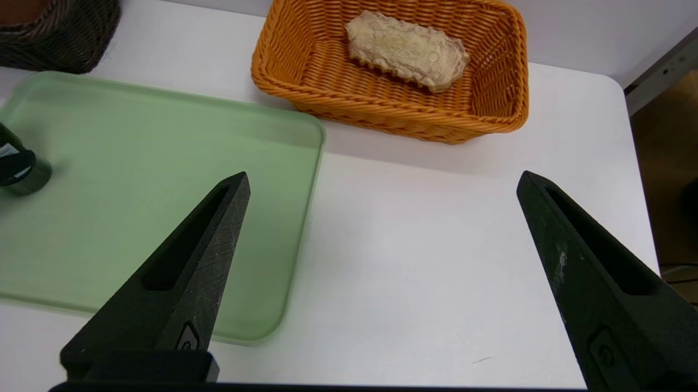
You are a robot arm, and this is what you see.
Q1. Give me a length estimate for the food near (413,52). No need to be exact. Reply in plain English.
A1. That's around 6 inches.

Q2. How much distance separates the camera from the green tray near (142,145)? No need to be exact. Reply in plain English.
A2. Roughly 16 inches from the viewpoint.

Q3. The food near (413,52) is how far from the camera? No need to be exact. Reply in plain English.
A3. About 17 inches from the camera.

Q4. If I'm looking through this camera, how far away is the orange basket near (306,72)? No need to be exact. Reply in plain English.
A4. I'd say 18 inches.

